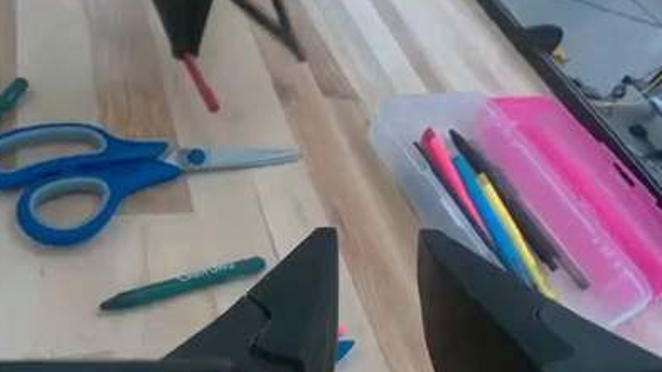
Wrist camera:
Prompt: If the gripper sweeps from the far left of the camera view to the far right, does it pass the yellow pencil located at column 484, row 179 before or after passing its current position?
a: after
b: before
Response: a

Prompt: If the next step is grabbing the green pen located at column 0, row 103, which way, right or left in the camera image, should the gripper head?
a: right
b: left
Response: b

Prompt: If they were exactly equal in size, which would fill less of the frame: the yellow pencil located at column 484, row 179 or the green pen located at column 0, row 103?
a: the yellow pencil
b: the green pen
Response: a

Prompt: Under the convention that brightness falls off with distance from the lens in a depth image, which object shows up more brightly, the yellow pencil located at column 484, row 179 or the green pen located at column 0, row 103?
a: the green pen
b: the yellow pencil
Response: a

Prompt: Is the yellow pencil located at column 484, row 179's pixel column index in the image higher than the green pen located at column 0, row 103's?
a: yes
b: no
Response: a

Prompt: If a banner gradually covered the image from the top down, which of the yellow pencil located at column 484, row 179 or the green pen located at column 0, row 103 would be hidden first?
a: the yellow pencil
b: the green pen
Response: b

